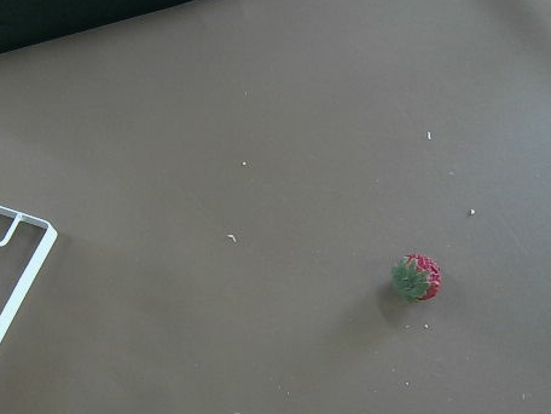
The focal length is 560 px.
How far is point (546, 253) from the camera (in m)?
0.400
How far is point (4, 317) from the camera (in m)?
0.380
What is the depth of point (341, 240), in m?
0.406
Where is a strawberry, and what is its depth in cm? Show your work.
Position in the image: (416, 277)
Endpoints: (392, 277), (440, 277)
Size in pixels = 440 − 392 = 48 px
True size ≈ 3.1 cm
Depth = focal length × true size / size in pixels = 560 × 3.1 / 48 = 36.2 cm
